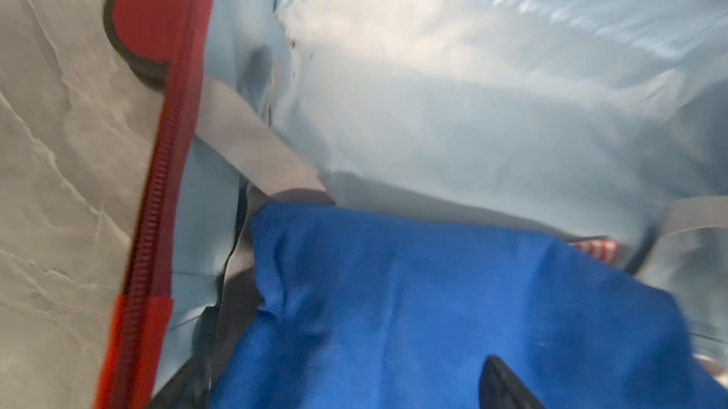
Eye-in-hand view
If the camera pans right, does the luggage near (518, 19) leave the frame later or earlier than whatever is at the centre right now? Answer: later
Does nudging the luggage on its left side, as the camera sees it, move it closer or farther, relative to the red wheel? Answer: farther
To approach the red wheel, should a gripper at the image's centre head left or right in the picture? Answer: left
